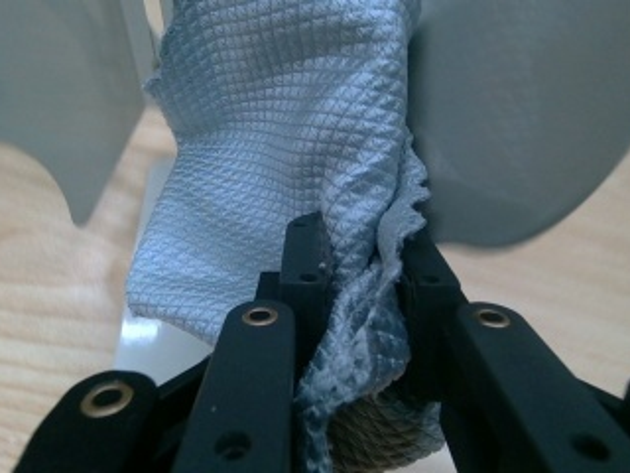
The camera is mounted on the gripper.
Depth comparison between the spot at pixel column 504, row 375 and the spot at pixel column 345, row 129: which is farther? -> the spot at pixel column 345, row 129
What's the camera depth reading for the spot at pixel column 597, row 357? Report lengths in cm. -> 18.6 cm
I need to know if the spot at pixel column 367, row 117 is closer than 20 cm to the camera. -> yes
Compute the norm of the vector from the spot at pixel column 367, row 117 to the spot at pixel column 597, row 357. Report lengths in cm. -> 16.5 cm
Now find how far the spot at pixel column 386, row 24 is from the spot at pixel column 504, row 375. Report lengths in cm. -> 7.6 cm
What's the distance between the spot at pixel column 345, row 395 and the spot at pixel column 93, row 205? Report lengths in cm. -> 17.0 cm
